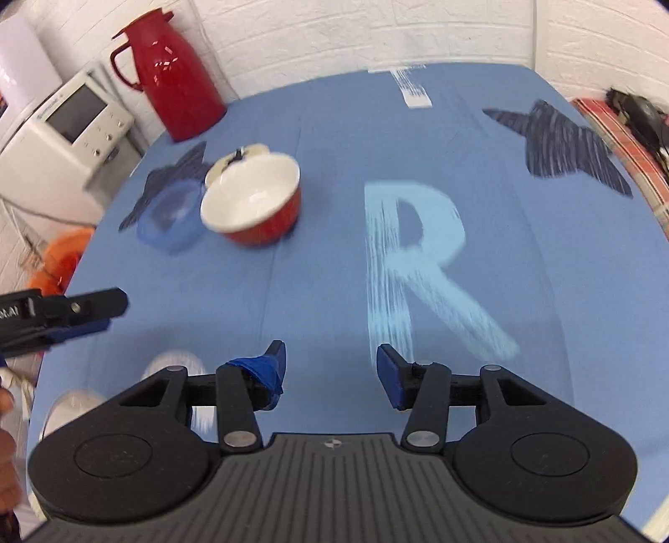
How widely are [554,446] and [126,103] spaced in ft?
2.996

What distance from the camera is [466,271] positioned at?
0.820 feet

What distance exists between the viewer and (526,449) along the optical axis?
0.153 ft

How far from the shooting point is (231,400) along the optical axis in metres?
0.072

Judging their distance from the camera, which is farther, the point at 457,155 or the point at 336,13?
the point at 336,13

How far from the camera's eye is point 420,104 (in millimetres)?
417

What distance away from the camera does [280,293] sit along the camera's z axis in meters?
0.284

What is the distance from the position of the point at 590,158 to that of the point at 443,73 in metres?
0.322

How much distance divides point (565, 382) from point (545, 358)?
1.07 inches

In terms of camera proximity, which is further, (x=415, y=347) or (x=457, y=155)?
(x=457, y=155)

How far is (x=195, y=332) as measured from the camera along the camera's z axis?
28.3 cm

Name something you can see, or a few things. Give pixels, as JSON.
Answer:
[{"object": "white appliance", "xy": [63, 130]}]

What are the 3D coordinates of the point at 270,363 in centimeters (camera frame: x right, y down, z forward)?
(-2.4, 3.4, 11.0)

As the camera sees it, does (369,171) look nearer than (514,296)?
No

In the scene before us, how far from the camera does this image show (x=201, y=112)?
1.740ft

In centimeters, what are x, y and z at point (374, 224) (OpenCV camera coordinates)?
(3.9, -4.7, 30.2)

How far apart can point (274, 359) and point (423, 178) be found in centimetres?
27.6

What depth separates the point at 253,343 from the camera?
0.261 meters
